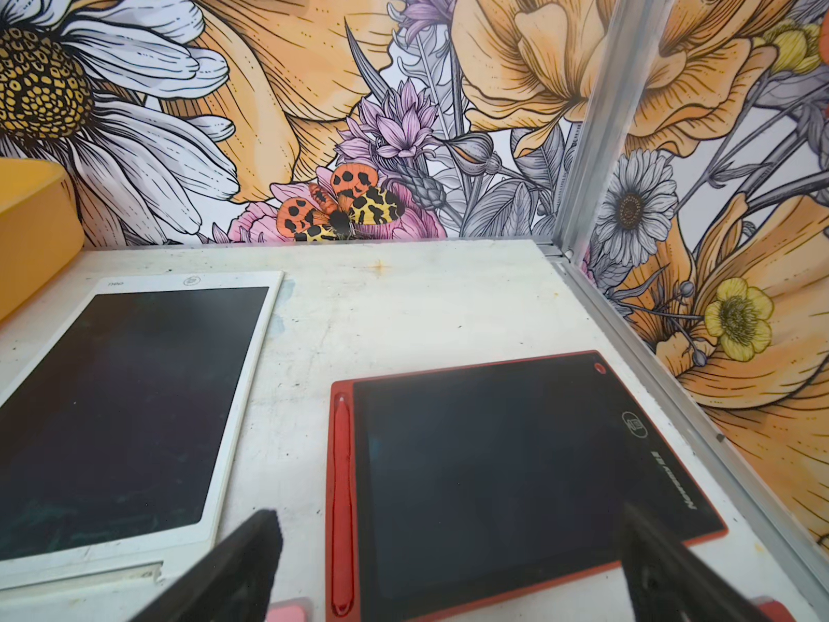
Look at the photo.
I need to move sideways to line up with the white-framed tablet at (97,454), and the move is 20.0 cm left.
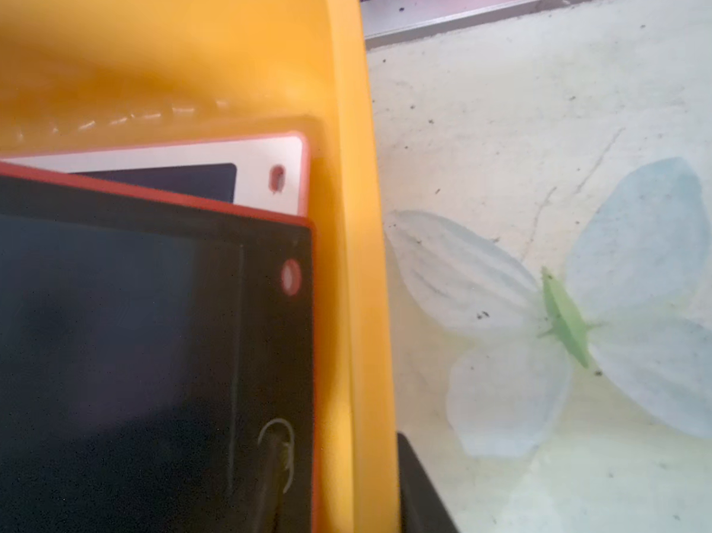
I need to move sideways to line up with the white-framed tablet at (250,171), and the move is 3.4 cm left.
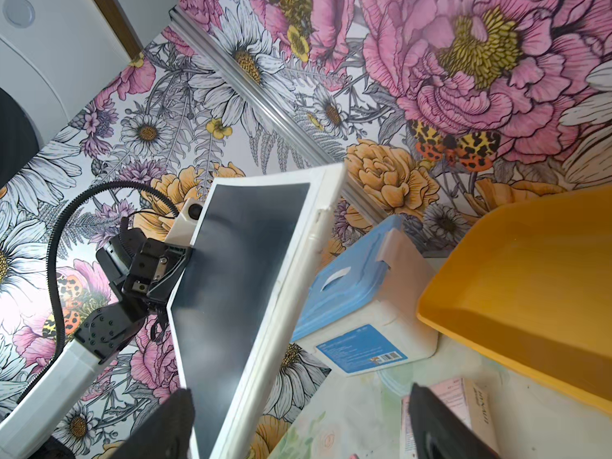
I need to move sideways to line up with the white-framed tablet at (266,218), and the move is 2.3 cm left.
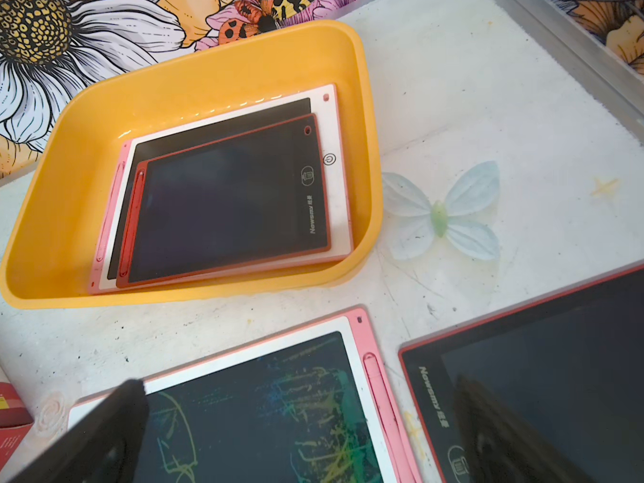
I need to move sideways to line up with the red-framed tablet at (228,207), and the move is 7.8 cm left.
